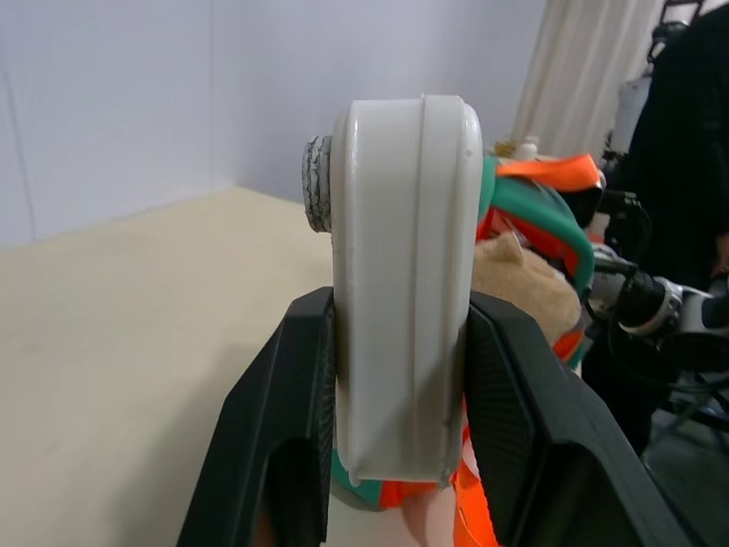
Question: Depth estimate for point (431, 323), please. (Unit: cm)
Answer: I'd say 8.1 cm.

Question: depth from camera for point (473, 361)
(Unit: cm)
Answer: Around 8.1 cm.

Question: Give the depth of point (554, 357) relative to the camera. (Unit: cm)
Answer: Approximately 6.7 cm.

